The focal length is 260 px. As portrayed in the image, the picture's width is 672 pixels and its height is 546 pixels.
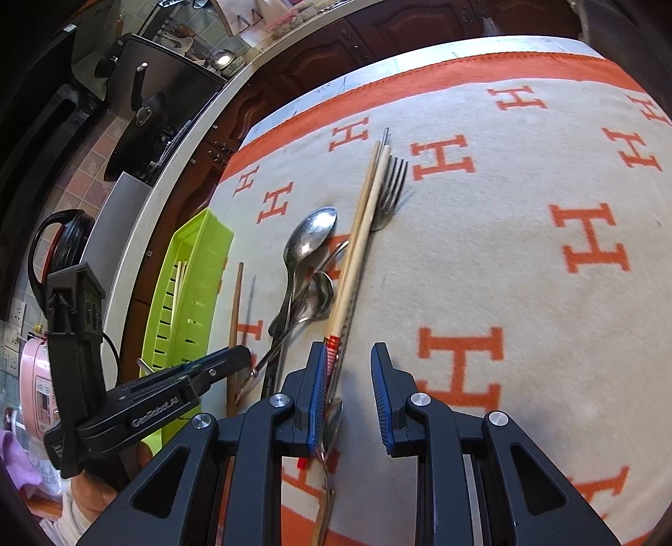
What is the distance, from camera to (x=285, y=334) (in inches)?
7.13

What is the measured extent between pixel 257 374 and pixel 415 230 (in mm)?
159

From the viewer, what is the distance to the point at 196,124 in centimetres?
44.5

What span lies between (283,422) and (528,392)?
0.364ft

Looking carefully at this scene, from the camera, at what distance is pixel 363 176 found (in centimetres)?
20.2

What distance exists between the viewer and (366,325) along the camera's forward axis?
15.6 cm

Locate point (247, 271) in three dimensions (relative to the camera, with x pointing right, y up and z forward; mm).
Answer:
(-100, 17, 243)

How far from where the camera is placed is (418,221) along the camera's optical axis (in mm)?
160

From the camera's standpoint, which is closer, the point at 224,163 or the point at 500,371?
the point at 500,371

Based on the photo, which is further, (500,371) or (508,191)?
(508,191)

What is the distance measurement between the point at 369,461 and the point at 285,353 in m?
0.097

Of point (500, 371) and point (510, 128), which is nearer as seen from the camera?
point (500, 371)

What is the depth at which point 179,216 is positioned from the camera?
0.450m

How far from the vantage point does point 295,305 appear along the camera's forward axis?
0.184 metres

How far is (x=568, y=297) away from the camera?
0.317 ft

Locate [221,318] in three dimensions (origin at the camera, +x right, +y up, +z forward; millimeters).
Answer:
(-131, -32, 243)

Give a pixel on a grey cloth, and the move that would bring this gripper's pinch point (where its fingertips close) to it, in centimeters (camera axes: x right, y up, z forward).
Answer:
[525,293], offset (9.1, 3.4, -1.8)

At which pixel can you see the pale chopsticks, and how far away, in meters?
[361, 234], 0.168 meters
